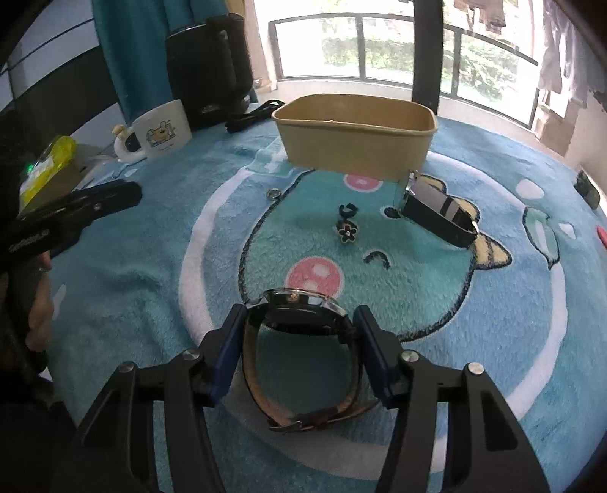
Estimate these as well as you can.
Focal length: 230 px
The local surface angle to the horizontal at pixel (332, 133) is 82 deg.
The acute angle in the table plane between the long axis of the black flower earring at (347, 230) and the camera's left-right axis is 81 deg.
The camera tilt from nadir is 41 deg.
